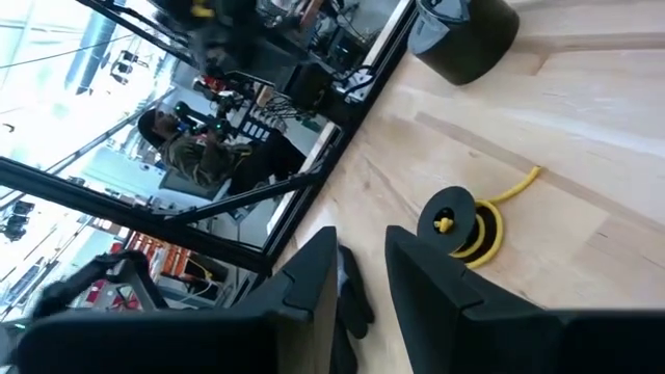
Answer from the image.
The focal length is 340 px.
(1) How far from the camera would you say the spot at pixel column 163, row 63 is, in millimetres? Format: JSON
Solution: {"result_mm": 4233}
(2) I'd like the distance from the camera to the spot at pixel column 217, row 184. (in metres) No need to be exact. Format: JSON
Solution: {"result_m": 2.45}
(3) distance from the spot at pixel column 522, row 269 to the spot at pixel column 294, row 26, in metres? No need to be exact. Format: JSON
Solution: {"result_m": 0.45}
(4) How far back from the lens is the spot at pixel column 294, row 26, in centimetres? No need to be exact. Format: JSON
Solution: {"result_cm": 52}
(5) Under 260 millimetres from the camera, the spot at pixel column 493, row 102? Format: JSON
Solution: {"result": false}
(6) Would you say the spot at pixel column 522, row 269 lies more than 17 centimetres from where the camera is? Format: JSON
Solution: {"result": true}
